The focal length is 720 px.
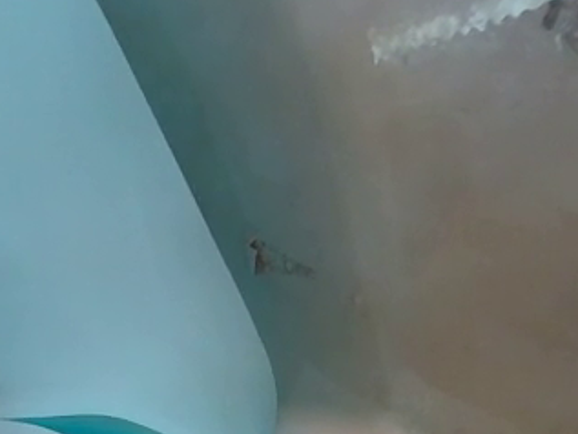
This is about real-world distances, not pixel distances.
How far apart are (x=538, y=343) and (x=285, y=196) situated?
3.6 centimetres

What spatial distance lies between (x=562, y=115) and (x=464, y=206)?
0.01 m

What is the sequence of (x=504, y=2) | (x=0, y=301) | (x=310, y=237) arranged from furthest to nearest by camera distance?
(x=0, y=301), (x=310, y=237), (x=504, y=2)

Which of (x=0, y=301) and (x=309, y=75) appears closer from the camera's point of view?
(x=309, y=75)

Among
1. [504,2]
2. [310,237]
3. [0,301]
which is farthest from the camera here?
[0,301]

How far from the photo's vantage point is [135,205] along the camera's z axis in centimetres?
10.1

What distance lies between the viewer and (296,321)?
0.10 m

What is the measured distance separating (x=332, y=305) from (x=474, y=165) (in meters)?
0.03

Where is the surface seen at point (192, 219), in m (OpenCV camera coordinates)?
(-0.014, 0.000, 0.101)

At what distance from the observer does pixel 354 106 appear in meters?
0.09

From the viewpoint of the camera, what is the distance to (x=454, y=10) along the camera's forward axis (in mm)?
74

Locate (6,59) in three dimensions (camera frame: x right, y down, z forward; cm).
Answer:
(-4.2, -2.3, 10.4)

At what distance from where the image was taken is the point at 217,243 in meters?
0.10

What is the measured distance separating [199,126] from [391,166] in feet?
0.10

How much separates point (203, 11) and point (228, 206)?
0.03m

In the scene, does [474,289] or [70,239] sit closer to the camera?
[474,289]

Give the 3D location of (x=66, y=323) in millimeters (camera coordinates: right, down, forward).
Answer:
(-39, 19, 123)

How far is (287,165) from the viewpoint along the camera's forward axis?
9.3cm

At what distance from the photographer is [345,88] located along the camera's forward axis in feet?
0.28

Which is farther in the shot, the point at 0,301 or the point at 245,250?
the point at 0,301

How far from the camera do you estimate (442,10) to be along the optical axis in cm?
7.5

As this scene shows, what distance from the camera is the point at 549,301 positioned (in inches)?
3.11

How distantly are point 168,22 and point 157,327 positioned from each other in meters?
0.04
